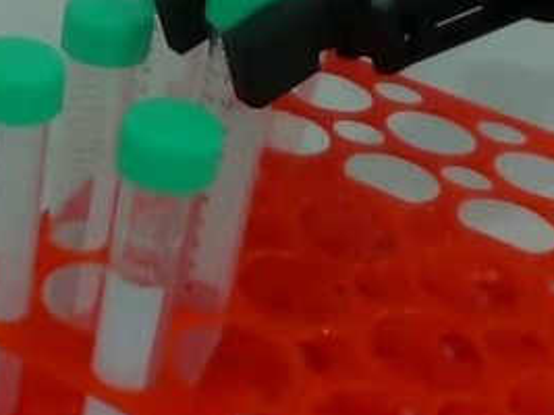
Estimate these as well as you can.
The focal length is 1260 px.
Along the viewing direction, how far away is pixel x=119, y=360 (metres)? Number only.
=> 0.272
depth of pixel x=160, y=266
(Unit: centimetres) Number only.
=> 25.9
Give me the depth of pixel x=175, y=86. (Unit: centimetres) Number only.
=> 32.8
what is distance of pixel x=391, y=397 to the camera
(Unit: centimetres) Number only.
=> 29.5
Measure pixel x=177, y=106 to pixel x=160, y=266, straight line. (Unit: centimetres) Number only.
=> 3.4
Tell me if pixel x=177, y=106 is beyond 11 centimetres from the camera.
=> yes
